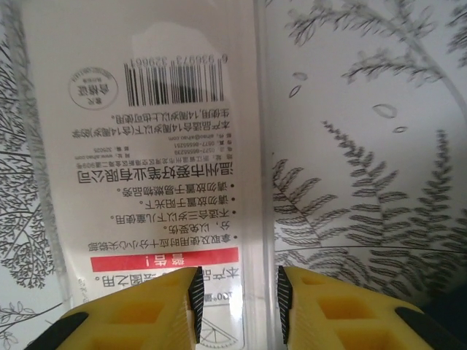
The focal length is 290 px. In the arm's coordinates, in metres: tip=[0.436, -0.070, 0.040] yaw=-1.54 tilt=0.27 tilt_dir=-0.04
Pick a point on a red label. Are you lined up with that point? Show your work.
Red label: at (171, 260)
Where the gripper would land: (239, 252)
Gap right in the image: about -0.028 m
Gap up in the image: about -0.003 m
Image right, in the arm's axes = (cos(yaw), sin(yaw)) = (cos(-1.54), sin(-1.54)) = (0.031, -1.000)
Image up, in the arm's axes = (-sin(yaw), cos(yaw)) = (1.000, 0.031)
Move = gap right * image right + gap up * image up = -0.028 * (0.031, -1.000) + (-0.003) * (1.000, 0.031) = (-0.004, 0.028) m
Goal = tip + move = (0.436, -0.070) + (-0.004, 0.028) = (0.432, -0.042) m
Distance to move = sqrt((-0.004)^2 + 0.028^2) = 0.028 m
Lined up (within 0.02 m)? 0.028 >= 0.02, so no
